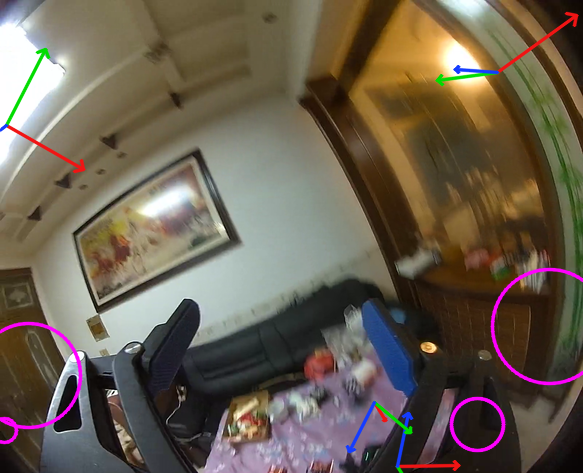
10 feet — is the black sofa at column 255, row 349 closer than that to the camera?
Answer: Yes
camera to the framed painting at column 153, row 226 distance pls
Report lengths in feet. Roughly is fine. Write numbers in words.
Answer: Six feet
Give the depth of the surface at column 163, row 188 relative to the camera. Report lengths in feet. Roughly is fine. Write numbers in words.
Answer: Six feet
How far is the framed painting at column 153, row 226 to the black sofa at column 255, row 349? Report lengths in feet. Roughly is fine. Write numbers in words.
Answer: Five feet
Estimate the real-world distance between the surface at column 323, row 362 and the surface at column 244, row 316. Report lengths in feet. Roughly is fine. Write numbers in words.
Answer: Three feet
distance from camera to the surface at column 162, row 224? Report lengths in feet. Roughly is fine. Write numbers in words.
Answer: Six feet
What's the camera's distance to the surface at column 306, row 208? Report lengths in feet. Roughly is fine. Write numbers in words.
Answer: Seven feet
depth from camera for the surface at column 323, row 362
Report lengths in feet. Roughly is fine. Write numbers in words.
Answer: Three feet
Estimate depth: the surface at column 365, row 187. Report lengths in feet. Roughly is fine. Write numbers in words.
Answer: Six feet
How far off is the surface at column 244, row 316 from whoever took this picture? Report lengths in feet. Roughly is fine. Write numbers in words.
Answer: Six feet
